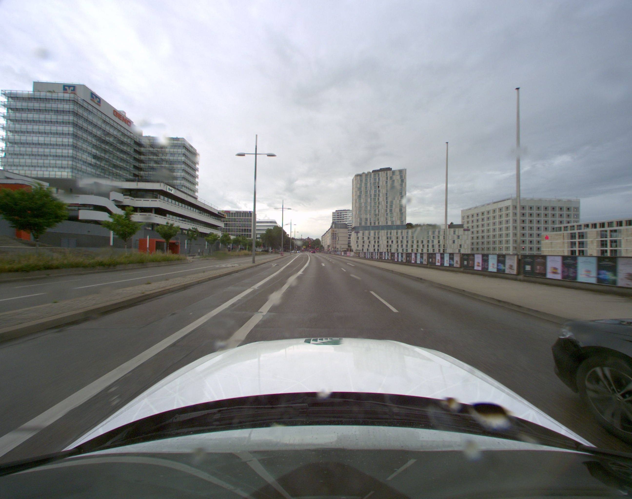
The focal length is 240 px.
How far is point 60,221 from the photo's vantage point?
1740 cm

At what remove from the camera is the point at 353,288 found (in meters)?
9.93

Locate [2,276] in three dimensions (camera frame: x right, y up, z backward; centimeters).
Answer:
(-1794, -157, -1332)

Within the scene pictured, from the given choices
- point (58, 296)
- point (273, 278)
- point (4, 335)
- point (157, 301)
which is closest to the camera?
point (4, 335)

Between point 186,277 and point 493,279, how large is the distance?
1569 cm

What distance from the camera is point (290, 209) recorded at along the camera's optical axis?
203 ft

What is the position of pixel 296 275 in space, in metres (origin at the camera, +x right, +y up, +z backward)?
(-1.53, -1.76, -15.39)

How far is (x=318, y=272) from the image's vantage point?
705 inches

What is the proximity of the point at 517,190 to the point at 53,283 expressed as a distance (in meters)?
24.2

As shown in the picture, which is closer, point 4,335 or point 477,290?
point 4,335

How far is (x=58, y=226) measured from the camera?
57.7ft

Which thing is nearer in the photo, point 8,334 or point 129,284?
point 8,334

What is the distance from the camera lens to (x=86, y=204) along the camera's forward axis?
4563 centimetres

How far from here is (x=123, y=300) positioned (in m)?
7.03

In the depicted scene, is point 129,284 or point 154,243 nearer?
point 129,284

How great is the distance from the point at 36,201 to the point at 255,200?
1628cm

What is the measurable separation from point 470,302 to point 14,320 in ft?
36.8

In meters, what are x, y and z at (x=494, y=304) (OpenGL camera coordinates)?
(5.04, -1.63, -6.85)

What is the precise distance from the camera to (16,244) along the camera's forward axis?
2767 centimetres

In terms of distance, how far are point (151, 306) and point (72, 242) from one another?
48.0m

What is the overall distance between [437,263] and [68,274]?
86.8 feet

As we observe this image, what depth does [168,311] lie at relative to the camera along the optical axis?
6402 mm

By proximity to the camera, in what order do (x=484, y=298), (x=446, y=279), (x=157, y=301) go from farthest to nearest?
(x=446, y=279), (x=157, y=301), (x=484, y=298)
